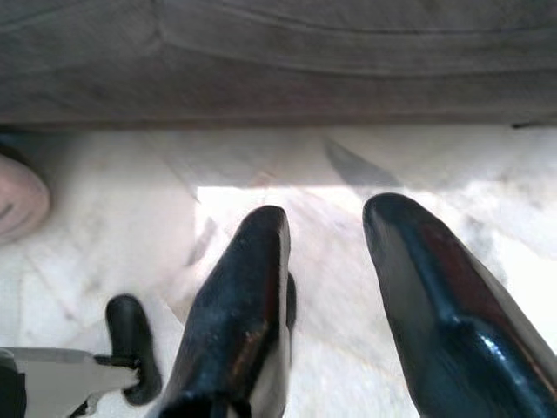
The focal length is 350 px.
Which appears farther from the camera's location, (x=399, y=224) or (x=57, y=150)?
(x=57, y=150)

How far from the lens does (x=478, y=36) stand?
329 millimetres

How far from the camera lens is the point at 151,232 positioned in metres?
0.684

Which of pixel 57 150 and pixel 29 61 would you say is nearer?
pixel 29 61

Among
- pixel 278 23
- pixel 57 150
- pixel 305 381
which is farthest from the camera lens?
pixel 57 150

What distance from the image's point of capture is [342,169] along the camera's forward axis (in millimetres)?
704

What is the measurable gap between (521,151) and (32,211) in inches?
37.72

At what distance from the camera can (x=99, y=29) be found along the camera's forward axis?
305 mm

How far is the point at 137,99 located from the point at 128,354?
0.457m

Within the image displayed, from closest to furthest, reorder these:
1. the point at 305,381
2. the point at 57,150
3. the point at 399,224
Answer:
the point at 399,224 < the point at 305,381 < the point at 57,150

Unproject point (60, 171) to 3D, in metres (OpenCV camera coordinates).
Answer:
(-0.449, -0.062, 0.714)

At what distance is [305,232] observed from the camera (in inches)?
27.10

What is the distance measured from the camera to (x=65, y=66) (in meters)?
0.331

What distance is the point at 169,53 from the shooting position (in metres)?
0.328

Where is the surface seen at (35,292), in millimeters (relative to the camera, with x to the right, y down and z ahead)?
(-474, 174, 675)

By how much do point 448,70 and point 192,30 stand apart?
0.855 ft

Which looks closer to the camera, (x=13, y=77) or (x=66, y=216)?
(x=13, y=77)

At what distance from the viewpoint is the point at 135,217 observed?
2.261 feet

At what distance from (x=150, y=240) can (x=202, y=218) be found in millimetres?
110

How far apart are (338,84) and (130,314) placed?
0.537m

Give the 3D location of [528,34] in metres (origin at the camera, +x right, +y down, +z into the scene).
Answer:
(0.235, -0.158, 0.332)

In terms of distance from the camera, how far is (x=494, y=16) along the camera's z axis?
12.35 inches

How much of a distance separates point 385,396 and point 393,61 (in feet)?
1.979
